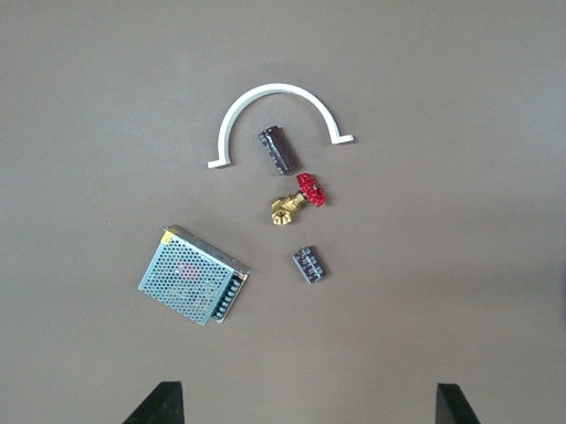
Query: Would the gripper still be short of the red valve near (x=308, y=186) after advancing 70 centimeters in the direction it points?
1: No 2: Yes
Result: 1
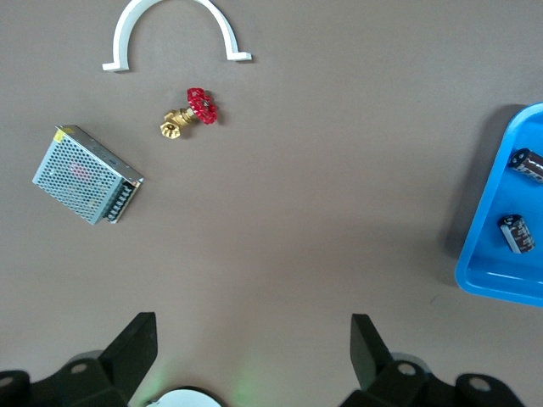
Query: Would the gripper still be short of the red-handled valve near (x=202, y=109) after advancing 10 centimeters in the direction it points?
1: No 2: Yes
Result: 2
